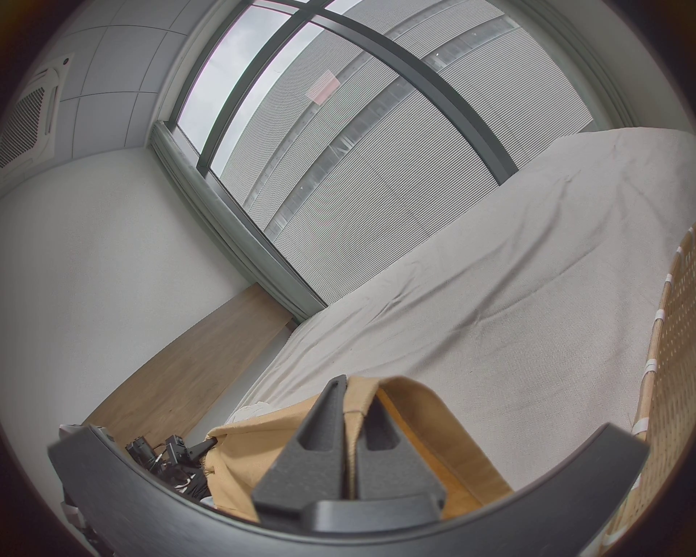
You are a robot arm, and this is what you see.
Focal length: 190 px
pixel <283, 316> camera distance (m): 1.344
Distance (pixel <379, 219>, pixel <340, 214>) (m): 0.238
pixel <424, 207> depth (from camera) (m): 0.921
